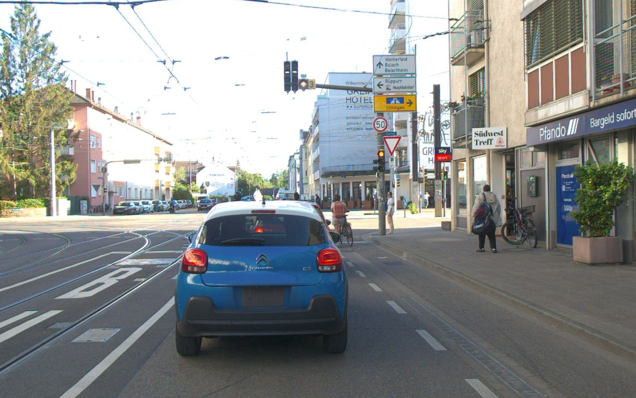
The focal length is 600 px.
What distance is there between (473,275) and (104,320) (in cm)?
633

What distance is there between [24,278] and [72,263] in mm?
2512

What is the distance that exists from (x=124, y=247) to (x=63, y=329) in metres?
12.2

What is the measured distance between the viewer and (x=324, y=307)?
5525 millimetres

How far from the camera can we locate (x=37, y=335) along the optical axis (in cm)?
685

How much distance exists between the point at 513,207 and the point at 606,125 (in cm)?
483

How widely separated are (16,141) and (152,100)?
51.9ft

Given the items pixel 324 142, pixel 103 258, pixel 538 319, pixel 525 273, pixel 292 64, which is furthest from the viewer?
pixel 324 142

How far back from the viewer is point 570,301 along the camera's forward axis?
7892 millimetres

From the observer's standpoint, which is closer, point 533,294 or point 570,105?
point 533,294

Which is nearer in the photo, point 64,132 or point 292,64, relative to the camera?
point 292,64

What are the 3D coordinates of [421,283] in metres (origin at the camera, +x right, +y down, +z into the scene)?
(1.88, 1.46, 10.83)

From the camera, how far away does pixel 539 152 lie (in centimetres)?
1577

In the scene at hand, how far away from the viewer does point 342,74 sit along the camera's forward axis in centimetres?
7401

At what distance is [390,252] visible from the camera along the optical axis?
17.2m

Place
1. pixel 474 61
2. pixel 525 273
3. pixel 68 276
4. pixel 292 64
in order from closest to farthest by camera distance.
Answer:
pixel 525 273
pixel 68 276
pixel 474 61
pixel 292 64

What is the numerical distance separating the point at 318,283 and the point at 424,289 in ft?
16.1

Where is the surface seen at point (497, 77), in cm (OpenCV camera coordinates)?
(551, -356, 1833)

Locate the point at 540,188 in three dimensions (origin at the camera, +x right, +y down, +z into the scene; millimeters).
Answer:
(5804, -257, 15559)

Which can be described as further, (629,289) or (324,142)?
(324,142)

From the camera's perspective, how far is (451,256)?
13990mm

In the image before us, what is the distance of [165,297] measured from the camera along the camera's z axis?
31.1 ft

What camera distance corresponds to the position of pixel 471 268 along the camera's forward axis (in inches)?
462
